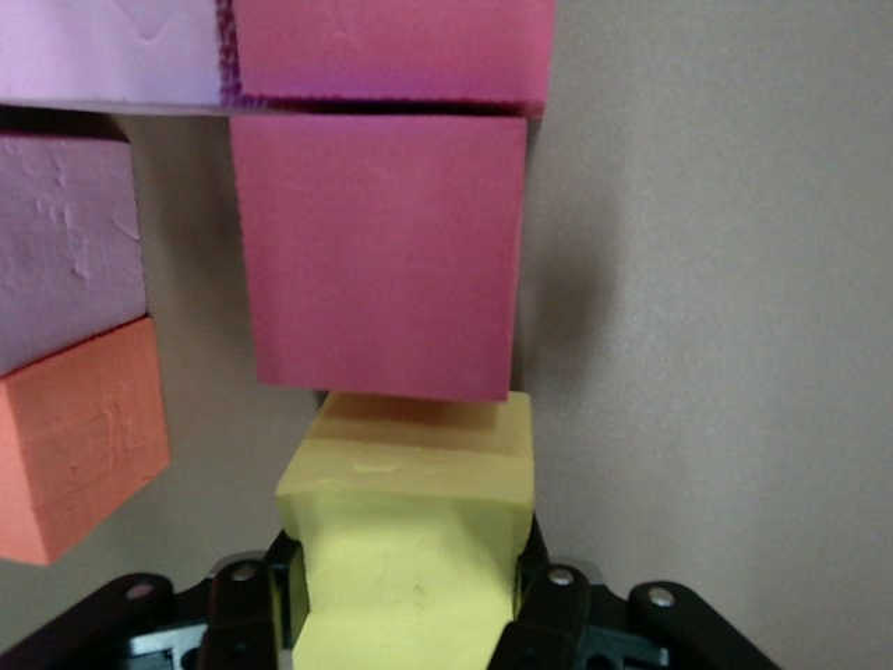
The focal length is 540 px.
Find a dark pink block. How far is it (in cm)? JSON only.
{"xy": [383, 219], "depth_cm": 10.9}
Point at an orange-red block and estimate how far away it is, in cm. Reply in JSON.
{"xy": [81, 412], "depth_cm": 16.7}
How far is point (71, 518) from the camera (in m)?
0.17
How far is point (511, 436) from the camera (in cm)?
14.4
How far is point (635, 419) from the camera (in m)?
0.18
